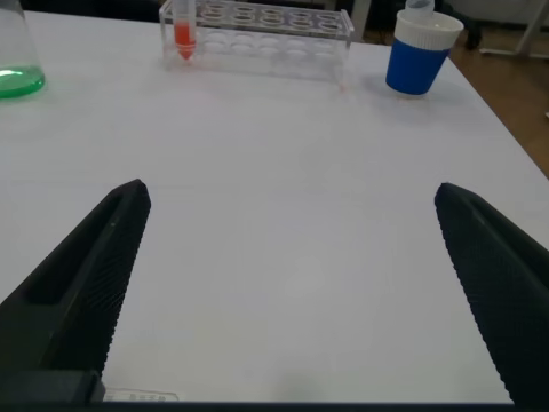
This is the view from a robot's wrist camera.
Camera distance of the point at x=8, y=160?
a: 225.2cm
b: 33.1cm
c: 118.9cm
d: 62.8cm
b
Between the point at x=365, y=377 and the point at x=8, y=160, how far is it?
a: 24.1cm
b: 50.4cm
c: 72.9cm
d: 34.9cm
d
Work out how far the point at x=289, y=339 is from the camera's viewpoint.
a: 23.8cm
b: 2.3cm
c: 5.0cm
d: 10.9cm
a
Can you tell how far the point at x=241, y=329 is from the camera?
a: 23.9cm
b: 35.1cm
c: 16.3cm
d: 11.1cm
a
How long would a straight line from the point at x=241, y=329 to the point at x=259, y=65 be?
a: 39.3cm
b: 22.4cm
a
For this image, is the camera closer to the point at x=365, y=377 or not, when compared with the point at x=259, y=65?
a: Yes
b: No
a
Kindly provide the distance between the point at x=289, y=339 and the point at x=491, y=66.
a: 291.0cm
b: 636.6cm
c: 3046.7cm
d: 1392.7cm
a
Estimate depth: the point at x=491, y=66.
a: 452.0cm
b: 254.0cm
b
